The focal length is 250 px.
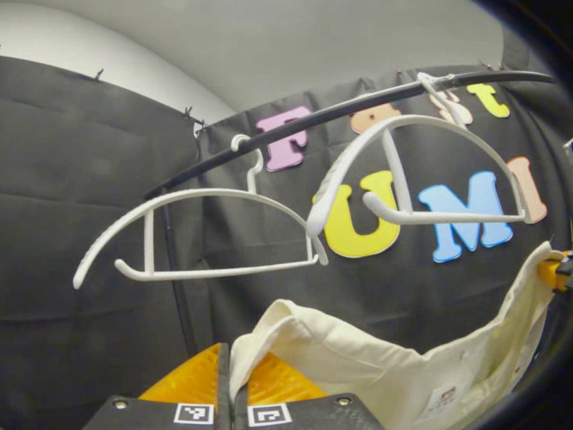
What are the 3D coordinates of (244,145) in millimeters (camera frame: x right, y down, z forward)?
(-52, -104, 309)

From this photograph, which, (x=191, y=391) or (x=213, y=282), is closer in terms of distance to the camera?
(x=191, y=391)

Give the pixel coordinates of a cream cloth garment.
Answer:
(415, 377)

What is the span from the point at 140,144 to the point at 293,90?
207.9 cm

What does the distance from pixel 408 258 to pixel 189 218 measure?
2.882ft

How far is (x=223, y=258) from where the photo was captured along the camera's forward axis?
39.30 inches

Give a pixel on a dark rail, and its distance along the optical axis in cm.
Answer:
(324,117), 27.7 cm

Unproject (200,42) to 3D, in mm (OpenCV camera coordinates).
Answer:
(-656, -1801, 1622)

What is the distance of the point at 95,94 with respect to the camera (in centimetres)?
70.6

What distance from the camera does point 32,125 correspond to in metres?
0.421

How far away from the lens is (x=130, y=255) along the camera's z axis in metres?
0.677

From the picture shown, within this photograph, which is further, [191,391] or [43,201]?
[43,201]

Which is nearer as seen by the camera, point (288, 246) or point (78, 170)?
point (78, 170)

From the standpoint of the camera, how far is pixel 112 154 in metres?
0.734

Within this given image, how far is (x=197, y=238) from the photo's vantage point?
3.346ft

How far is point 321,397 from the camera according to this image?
0.228 feet

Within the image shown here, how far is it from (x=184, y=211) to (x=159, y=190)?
0.655 meters

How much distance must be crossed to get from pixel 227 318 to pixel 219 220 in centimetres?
47.9

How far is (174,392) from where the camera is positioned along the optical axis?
63 millimetres
